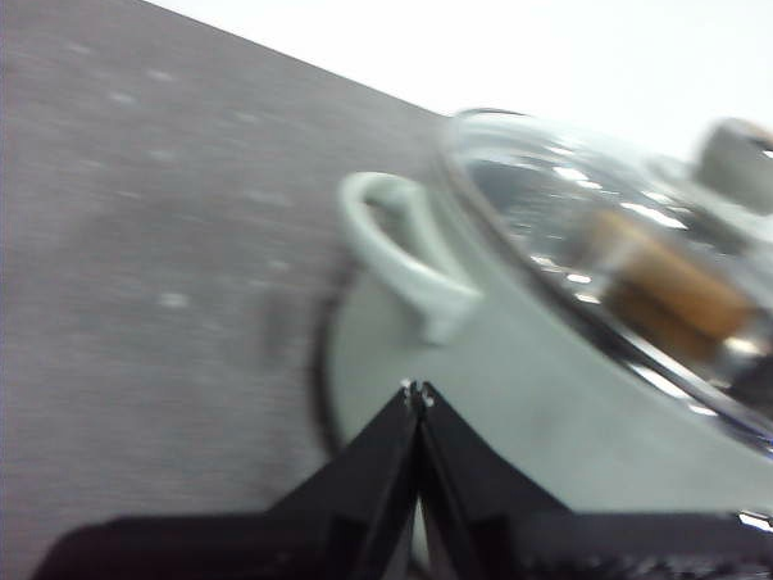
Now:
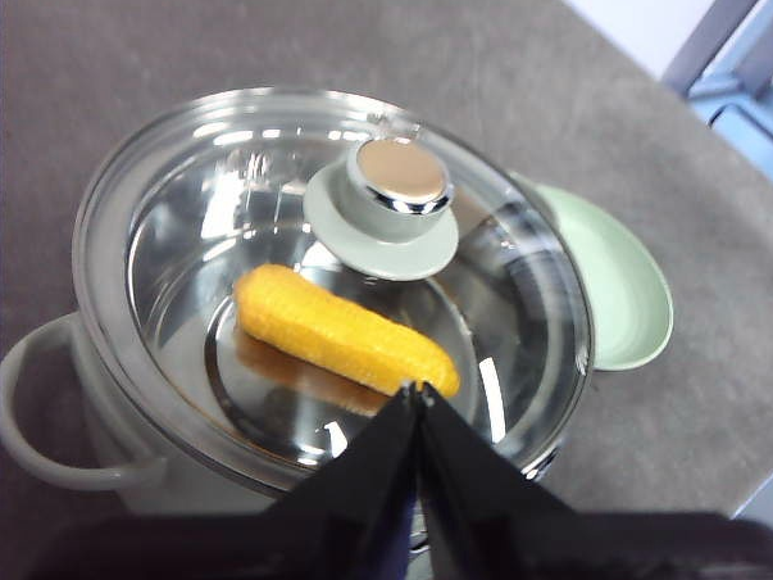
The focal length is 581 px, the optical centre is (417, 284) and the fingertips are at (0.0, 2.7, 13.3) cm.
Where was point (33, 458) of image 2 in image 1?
[379, 236]
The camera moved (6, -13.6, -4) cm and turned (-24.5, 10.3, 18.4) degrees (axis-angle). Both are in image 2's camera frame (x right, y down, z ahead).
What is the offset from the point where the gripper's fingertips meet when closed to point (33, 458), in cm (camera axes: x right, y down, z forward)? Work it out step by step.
In image 1: (379, 236)
Lens distortion: small
With the camera's turn undone = (379, 236) rotated by (24.5, -10.3, -18.4) degrees = (199, -6)
Shift in y = -6 - 458 = -464 px
Pixels from centre = -6 - 284 = -290 px
Depth = (focal length * move down - pixels from centre * move ahead) / shift = (581 * (-13.6) - (-290) * (-4)) / (-464) = (-7901.6 - 1160) / (-464) = -9061.6 / (-464) = 19.5 cm
Right of the camera = (x - centre x) * depth / focal length = (33 - 417) * 19.5 / 581 = -12.9 cm
Down from the camera = (y - centre y) * depth / focal length = (458 - 284) * 19.5 / 581 = 5.8 cm
From the fingertips = (right, down, depth) - fingertips = (-12.9, 5.8, 19.5) - (0.0, 2.7, 13.3) = (-12.9, 3.1, 6.2) cm
Between the fingers? no
